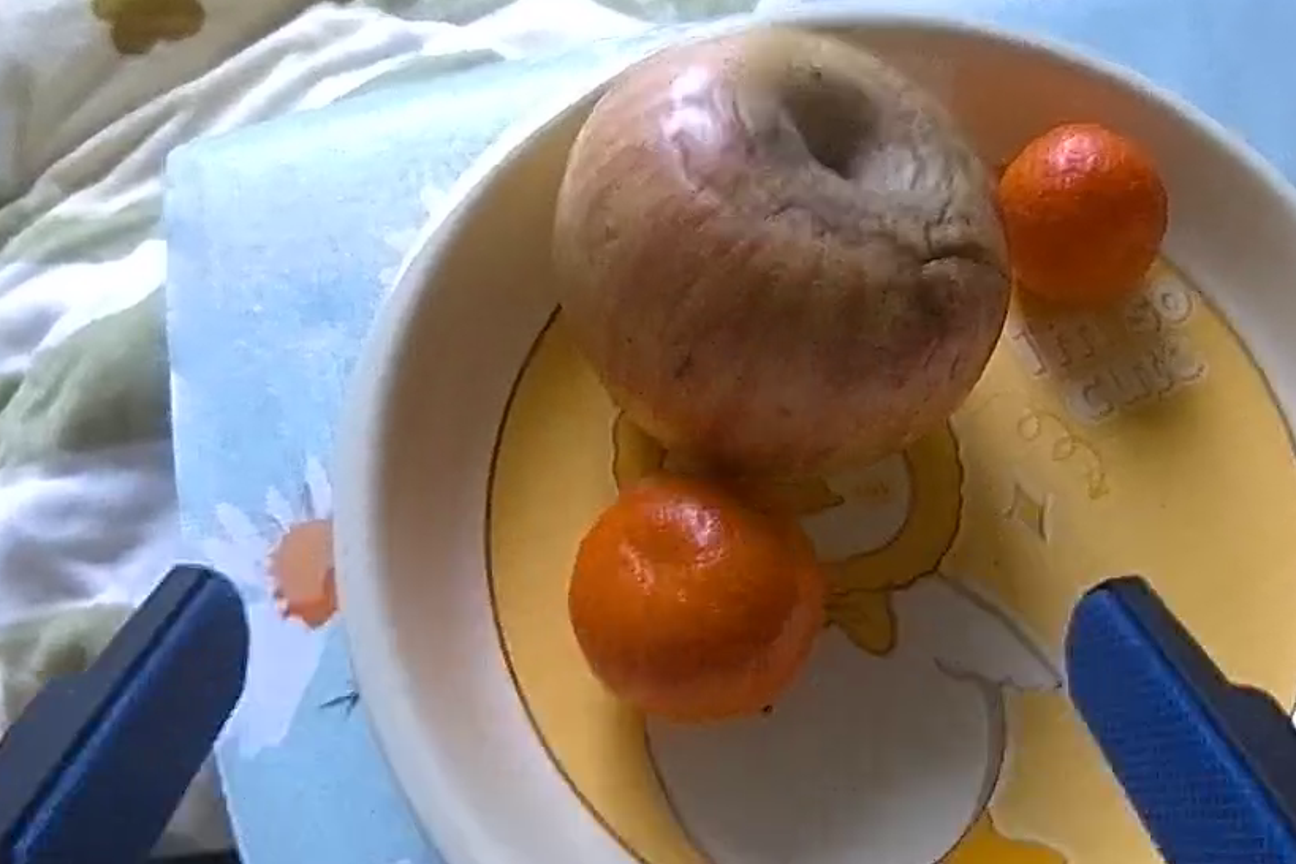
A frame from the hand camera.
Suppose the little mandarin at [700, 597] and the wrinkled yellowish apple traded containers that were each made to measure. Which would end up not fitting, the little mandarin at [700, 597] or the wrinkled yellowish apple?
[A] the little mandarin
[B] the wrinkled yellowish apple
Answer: B
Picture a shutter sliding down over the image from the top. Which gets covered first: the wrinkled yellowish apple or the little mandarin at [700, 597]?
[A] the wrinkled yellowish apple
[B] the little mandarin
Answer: A
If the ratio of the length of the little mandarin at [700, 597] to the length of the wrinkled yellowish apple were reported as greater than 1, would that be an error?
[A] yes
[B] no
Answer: A
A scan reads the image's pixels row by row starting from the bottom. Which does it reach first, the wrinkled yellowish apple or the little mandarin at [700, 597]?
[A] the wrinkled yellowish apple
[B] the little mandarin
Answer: B
